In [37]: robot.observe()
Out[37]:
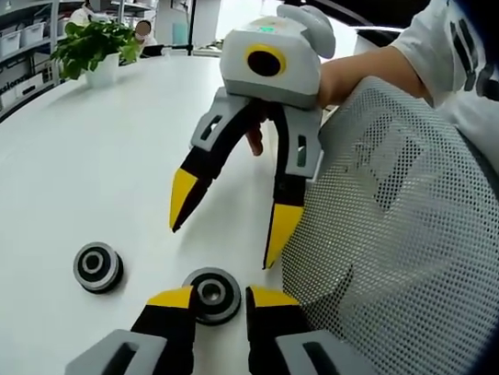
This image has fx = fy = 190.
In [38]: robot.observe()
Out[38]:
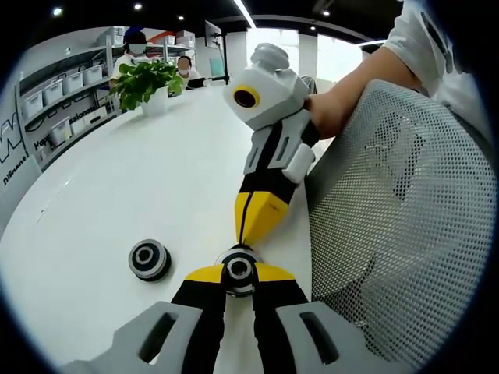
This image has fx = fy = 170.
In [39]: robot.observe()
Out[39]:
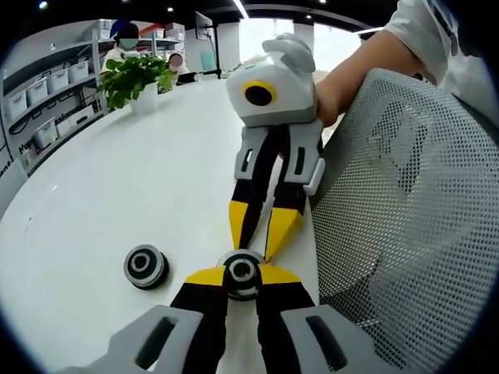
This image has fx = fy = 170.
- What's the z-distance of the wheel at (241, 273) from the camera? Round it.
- It's about 12 cm away.
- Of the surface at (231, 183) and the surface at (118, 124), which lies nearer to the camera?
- Closer: the surface at (231, 183)
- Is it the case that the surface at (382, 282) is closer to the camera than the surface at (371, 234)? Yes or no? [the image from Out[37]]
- yes
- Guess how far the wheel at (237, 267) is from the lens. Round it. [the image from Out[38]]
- Somewhere near 12 cm.
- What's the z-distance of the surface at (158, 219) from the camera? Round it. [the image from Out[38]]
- Somewhere near 18 cm.
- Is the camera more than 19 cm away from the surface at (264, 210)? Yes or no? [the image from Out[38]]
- no
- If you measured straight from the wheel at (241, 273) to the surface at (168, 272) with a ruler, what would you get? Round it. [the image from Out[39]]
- Roughly 7 cm in a straight line.
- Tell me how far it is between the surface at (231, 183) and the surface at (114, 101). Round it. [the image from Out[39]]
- 71 cm or so.
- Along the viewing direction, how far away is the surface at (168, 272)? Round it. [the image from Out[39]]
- The camera is 13 cm from the surface at (168, 272).
